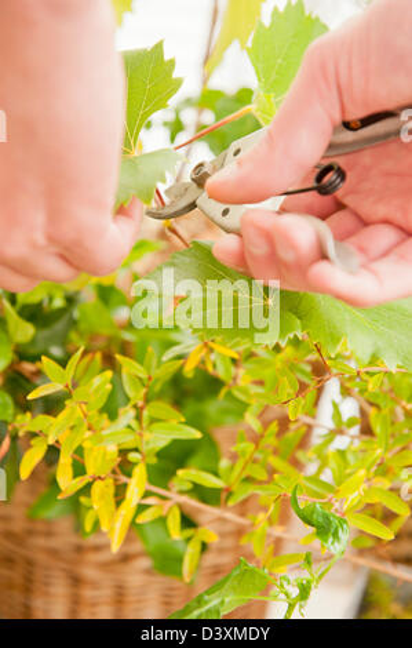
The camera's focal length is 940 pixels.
The real width of the pruning shears seen at <323, 181> is roughly 6 centimeters.
Seen from the camera, the shear blade seen at <178, 201> lies at a depth of 42 centimeters.
